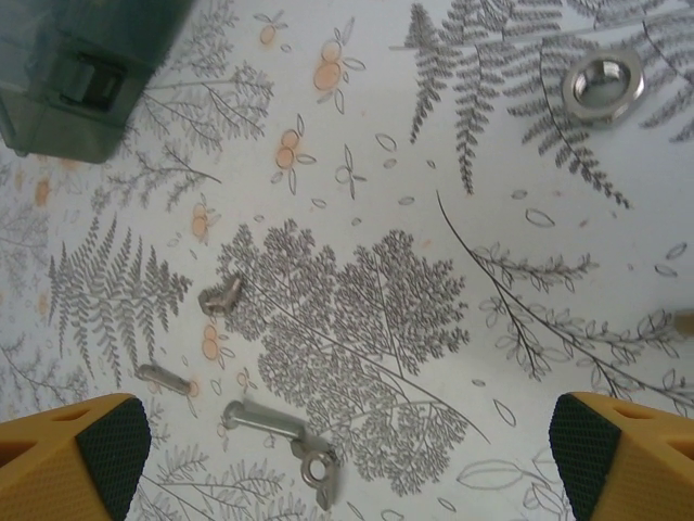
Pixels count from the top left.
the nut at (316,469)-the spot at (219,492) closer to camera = The nut at (316,469)
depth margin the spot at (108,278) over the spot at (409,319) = 108 mm
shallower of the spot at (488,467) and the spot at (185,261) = The spot at (488,467)
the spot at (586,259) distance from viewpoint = 119 mm
